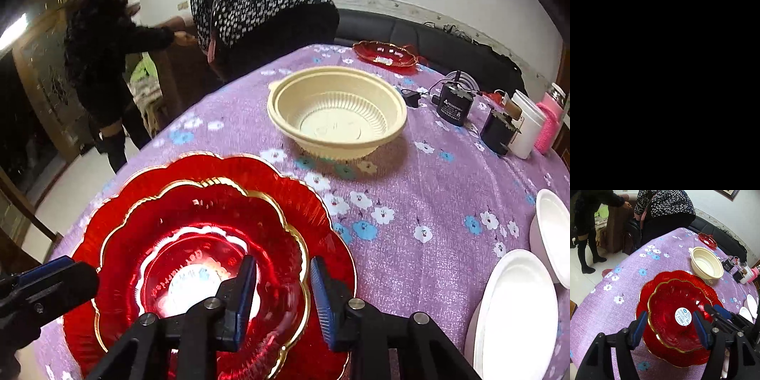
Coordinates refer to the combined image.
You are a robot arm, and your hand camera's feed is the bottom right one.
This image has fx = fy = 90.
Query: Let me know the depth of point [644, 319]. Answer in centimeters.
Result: It's roughly 9.8 cm from the lens.
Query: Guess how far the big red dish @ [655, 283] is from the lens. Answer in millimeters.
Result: About 178 mm.
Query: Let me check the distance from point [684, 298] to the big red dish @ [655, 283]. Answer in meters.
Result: I'd say 0.084 m.
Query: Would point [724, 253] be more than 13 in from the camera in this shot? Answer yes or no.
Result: Yes.
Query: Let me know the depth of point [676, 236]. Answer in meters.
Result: 0.416 m.
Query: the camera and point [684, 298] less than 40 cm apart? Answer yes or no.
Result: Yes.
